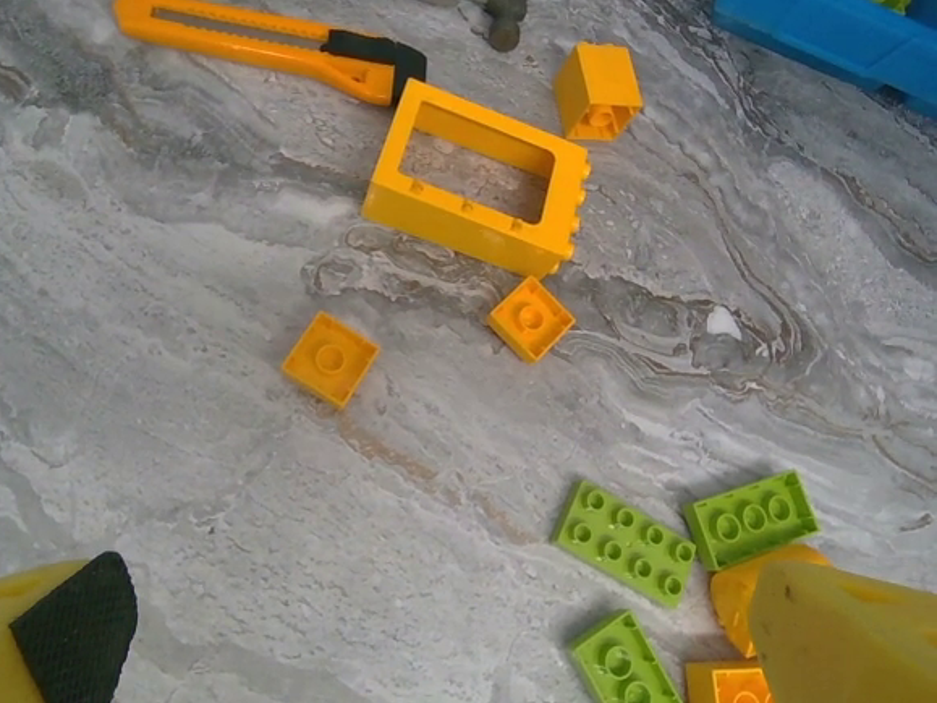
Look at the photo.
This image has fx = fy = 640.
Which way, right or left, should the robot turn its wrist to bring the blue tray at [784, 8] to the middle of the picture? -> Right.
Sorting the image centre and the blue tray at [784, 8] by x ascending, which comes first, the object or the centre? -> The centre.
